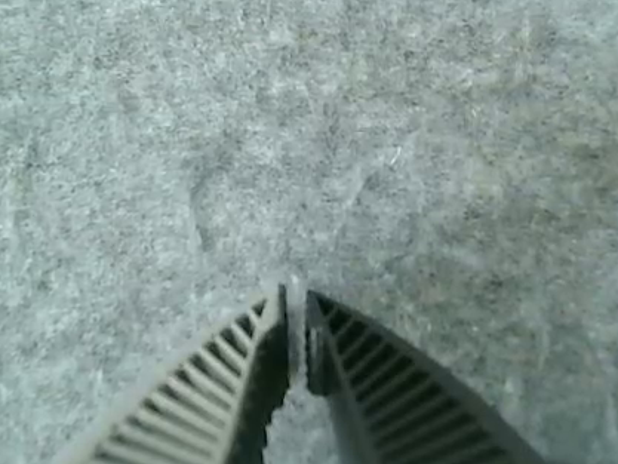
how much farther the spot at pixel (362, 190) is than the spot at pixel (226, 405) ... 0.077 metres
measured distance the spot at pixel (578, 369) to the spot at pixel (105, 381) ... 0.113 metres
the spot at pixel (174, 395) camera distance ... 0.102 metres
